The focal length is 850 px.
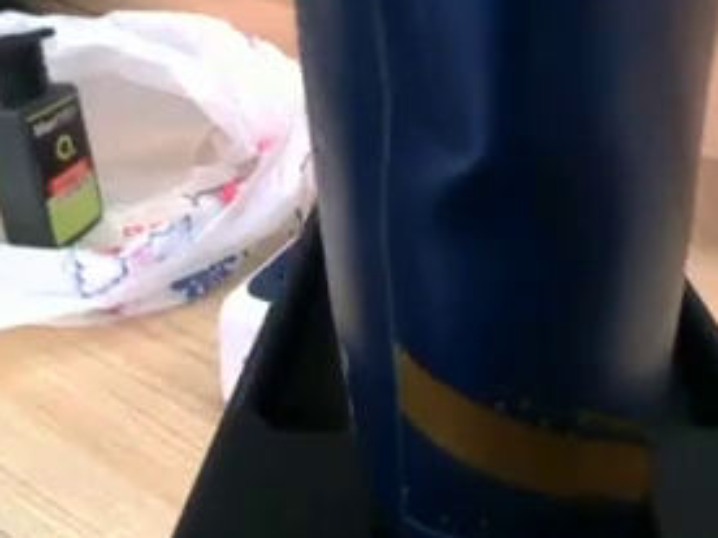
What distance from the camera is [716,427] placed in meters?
0.081

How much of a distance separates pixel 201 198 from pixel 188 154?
2.97 inches

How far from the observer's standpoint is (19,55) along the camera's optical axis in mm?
514

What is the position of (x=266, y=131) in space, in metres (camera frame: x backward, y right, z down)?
(-0.611, -0.065, -0.099)

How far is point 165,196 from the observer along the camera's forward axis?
2.051 feet

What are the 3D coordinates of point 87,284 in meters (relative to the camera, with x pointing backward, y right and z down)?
(-0.479, -0.148, 0.008)

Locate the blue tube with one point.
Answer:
(518, 105)

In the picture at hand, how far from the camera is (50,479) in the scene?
1.284 ft

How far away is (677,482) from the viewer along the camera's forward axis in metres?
0.074

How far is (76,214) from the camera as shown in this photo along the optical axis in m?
0.566

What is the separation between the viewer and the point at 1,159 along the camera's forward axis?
52.6cm

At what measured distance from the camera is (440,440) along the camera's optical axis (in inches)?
2.64

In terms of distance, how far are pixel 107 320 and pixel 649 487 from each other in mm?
441

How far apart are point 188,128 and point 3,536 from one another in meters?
0.379
